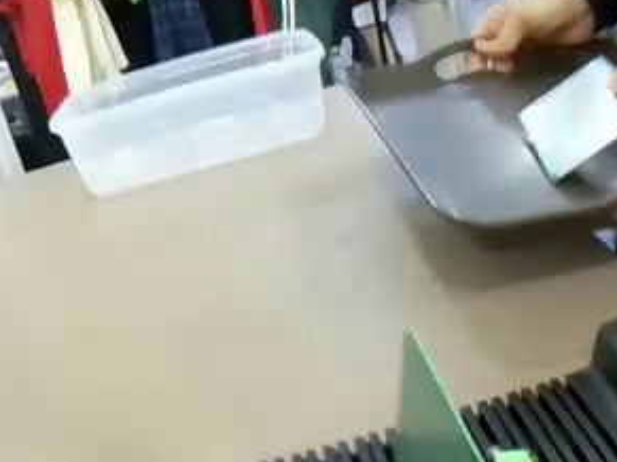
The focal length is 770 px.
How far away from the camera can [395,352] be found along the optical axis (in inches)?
17.36

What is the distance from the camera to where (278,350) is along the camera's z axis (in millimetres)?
472

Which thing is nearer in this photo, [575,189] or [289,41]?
[575,189]

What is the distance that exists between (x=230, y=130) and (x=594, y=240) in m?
0.461

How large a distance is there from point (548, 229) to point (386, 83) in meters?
0.350

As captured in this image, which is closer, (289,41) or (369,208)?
(369,208)

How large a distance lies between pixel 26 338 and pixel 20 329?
0.023 meters

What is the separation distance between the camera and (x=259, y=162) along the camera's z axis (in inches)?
33.16

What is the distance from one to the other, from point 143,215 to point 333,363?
390mm

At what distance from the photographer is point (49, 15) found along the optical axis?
6.604 feet

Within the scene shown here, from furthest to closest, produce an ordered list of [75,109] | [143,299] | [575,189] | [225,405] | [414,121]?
[75,109] > [414,121] > [143,299] > [575,189] > [225,405]

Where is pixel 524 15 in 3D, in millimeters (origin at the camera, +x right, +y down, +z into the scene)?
(212, -210, 711)

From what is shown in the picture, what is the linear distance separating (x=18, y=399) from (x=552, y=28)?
0.584 metres

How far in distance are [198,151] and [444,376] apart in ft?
1.714

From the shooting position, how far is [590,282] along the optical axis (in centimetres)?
46.4

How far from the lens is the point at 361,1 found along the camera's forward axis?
3437 mm

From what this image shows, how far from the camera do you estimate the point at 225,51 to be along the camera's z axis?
99.2cm

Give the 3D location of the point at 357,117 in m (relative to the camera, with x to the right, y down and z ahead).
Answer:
(0.059, -0.136, 0.916)

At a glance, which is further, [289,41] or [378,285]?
[289,41]

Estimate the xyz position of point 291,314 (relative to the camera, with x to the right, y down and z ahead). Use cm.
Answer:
(-1.1, 5.6, 51.1)

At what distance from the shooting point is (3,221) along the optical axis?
87.6cm

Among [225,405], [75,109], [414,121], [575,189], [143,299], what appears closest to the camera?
[225,405]

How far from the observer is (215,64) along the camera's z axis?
99.1 cm
